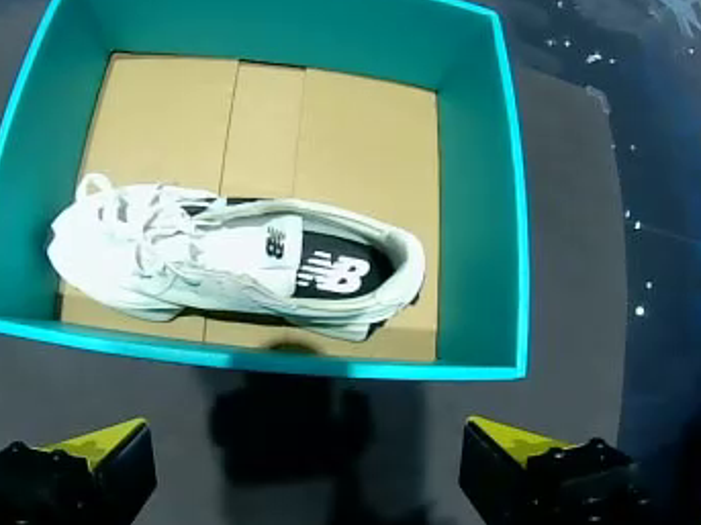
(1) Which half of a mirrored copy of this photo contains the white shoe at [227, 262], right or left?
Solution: right
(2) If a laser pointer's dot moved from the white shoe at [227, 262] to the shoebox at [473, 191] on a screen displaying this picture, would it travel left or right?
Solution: right
